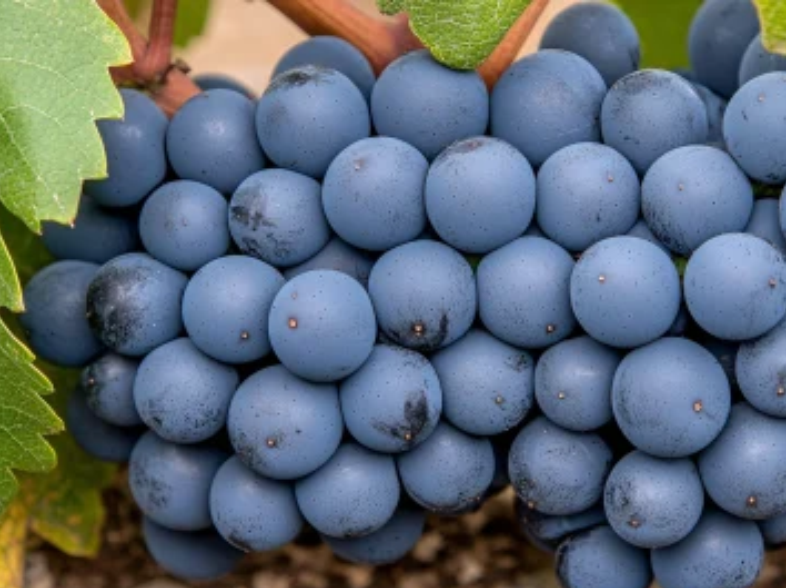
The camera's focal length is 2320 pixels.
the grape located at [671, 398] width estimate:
0.6 inches
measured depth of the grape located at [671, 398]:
11.4 inches
